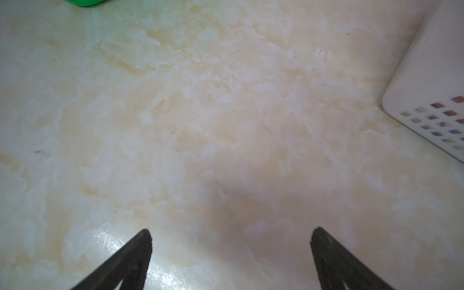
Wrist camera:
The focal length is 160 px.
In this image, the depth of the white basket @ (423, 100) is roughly 136 millimetres.
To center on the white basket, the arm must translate right.
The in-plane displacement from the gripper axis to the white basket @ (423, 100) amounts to 163 millimetres to the right and 58 millimetres up.
